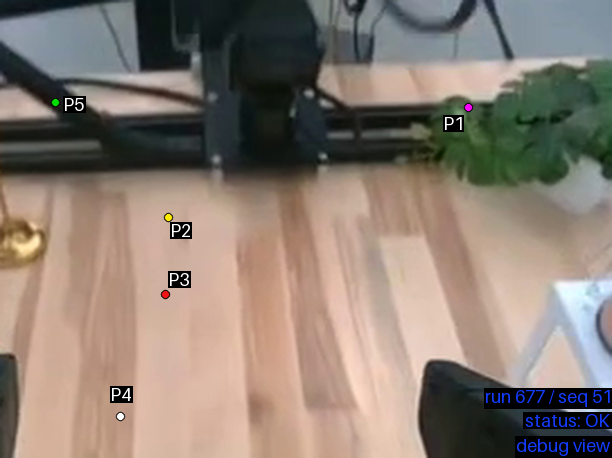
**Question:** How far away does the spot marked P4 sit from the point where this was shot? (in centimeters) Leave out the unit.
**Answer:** 55.4

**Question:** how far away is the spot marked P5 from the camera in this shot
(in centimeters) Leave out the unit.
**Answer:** 69.5

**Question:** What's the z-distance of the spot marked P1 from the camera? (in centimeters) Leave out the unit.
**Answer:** 76.9

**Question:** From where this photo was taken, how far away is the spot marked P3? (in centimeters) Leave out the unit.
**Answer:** 65.2

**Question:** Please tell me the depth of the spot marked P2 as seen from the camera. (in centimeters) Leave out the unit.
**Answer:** 72.5

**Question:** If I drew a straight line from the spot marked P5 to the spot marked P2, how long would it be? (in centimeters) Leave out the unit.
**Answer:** 16.0

